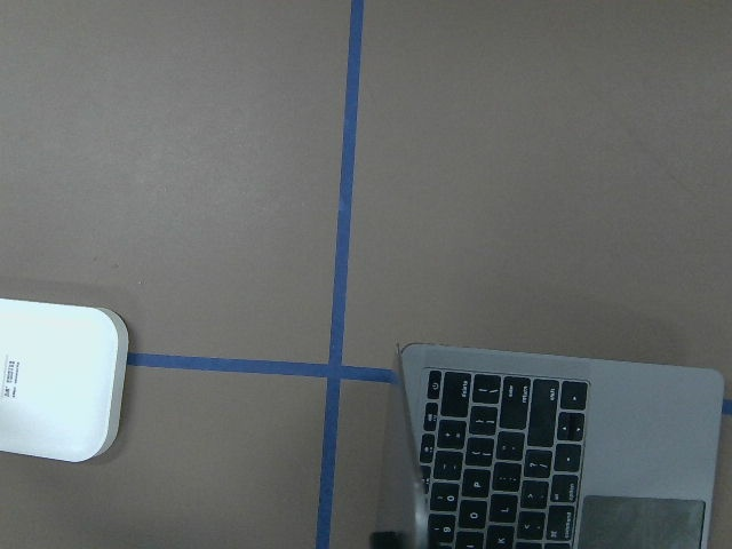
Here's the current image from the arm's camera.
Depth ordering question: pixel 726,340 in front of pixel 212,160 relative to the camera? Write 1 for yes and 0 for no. 1
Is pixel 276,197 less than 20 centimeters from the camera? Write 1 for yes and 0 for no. 0
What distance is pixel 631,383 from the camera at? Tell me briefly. Pixel 631,383 has a depth from the camera of 34.6 centimeters.
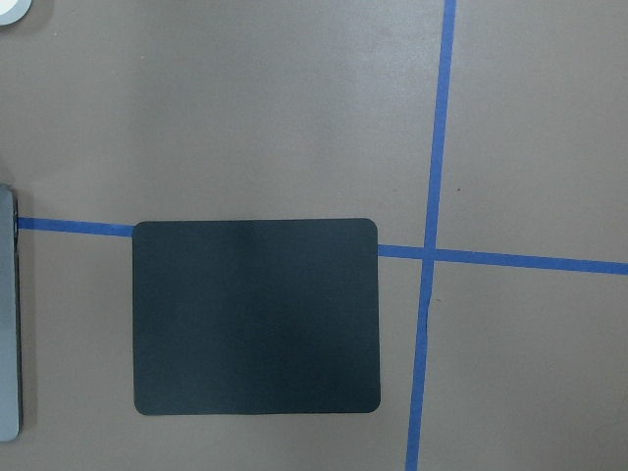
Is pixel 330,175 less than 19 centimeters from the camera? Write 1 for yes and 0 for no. 0
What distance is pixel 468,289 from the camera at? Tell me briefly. Pixel 468,289 has a depth from the camera of 38.7 centimeters.
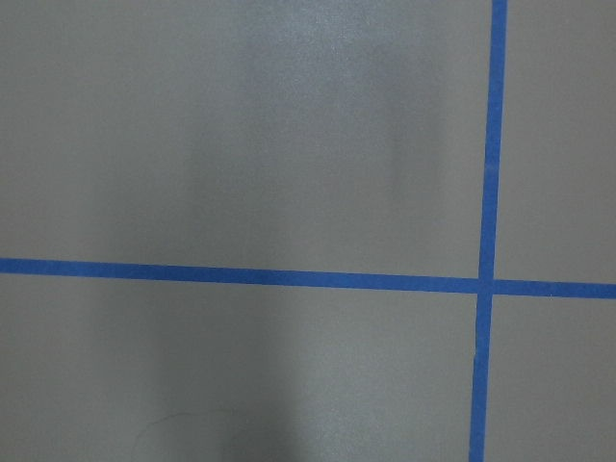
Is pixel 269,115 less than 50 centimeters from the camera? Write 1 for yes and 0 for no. 1
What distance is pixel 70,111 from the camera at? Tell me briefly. Pixel 70,111 has a depth from the camera of 29.2 centimeters.
